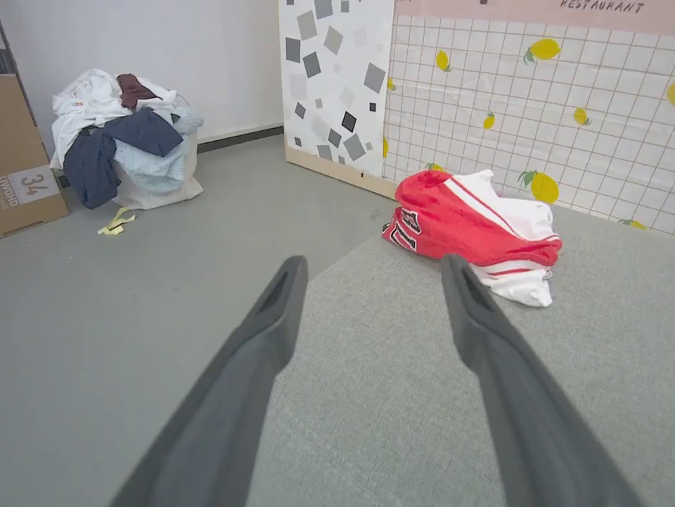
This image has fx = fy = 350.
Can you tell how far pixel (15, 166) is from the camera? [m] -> Around 1.096 m.
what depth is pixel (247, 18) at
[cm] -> Around 158.9 cm.
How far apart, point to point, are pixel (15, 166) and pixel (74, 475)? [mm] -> Around 1024 mm.
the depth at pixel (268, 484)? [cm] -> Around 22.5 cm.
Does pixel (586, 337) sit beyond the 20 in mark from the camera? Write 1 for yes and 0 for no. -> 0
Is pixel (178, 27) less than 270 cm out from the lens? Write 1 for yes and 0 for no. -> 1
